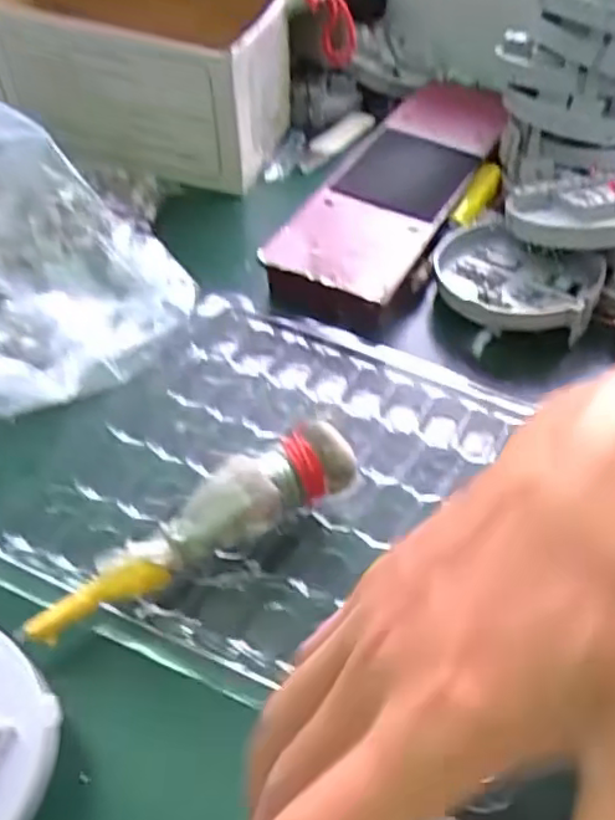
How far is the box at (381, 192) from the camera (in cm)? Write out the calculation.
Opposite edges: (496, 93), (287, 310)
True size: about 21.5 cm
Size in the image = sqrt((496 - 287)^2 + (310 - 93)^2) = 301 px
Focal length: about 720 px
Depth = focal length * true size / size in the image = 720 * 21.5 / 301 = 51.4 cm
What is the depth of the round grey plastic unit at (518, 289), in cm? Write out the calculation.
Opposite edges: (432, 255), (593, 314)
True size: about 10.8 cm
Size in the image = sqrt((593 - 432)^2 + (314 - 255)^2) = 171 px
Depth = focal length * true size / size in the image = 720 * 10.8 / 171 = 45.5 cm
